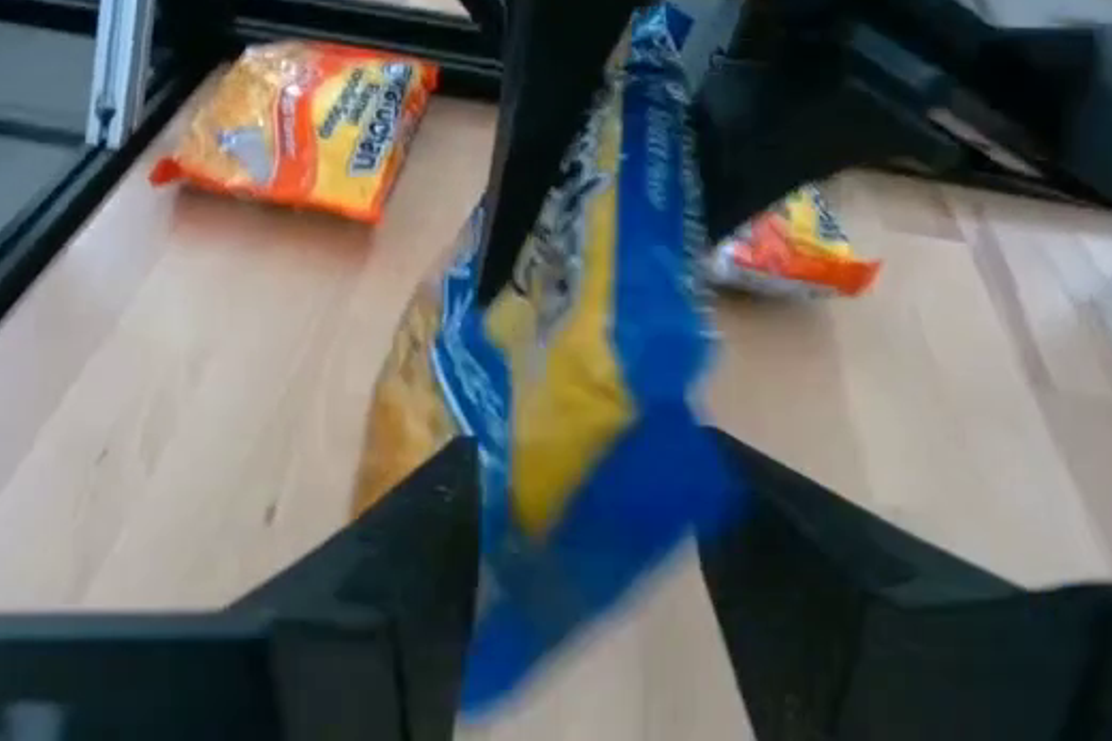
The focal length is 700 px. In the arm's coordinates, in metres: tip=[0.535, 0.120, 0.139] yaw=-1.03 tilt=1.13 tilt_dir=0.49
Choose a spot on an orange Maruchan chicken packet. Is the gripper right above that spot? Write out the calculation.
Orange Maruchan chicken packet: at (302, 131)
Going straight down, the gripper lands at: (581, 475)
Gap right in the image ≈ -0.108 m
Gap up in the image ≈ 0.257 m
Image right, in the arm's axes = (cos(yaw), sin(yaw)) = (cos(-1.03), sin(-1.03)) = (0.515, -0.857)
Image up, in the arm's axes = (-sin(yaw), cos(yaw)) = (0.857, 0.515)
Move = gap right · image right + gap up · image up = -0.108 · (0.515, -0.857) + 0.257 · (0.857, 0.515) = (0.165, 0.225) m
Target = tip + move = (0.535, 0.120) + (0.165, 0.225) = (0.700, 0.345) m
Length of the move = √(0.165² + 0.225²) = 0.279 m
Lined up (within 0.02 m)? 0.279 ≥ 0.02, so no
